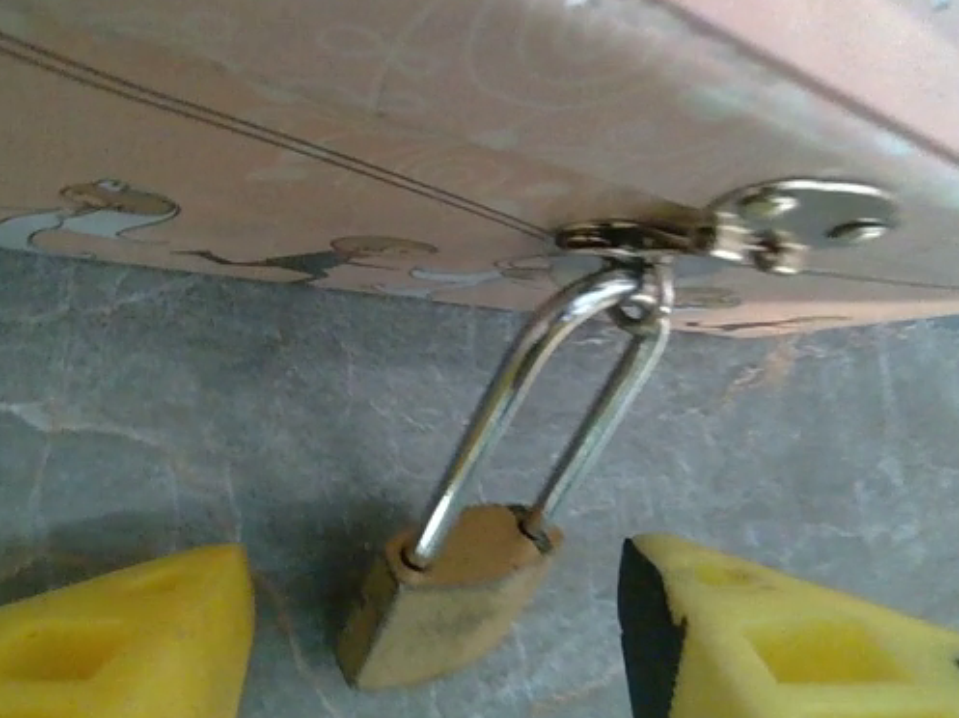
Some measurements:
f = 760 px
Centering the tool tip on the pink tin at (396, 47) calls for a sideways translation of 2 millimetres left.
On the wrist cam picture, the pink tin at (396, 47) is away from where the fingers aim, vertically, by 66 millimetres up.
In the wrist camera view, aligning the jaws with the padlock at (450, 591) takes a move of 2 millimetres right and 9 millimetres down.
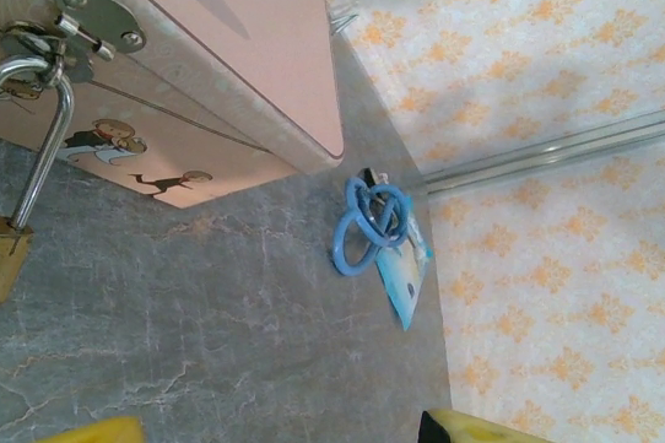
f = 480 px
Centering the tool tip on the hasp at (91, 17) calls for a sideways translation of 44 millimetres left.
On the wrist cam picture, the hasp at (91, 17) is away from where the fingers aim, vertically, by 74 millimetres up.
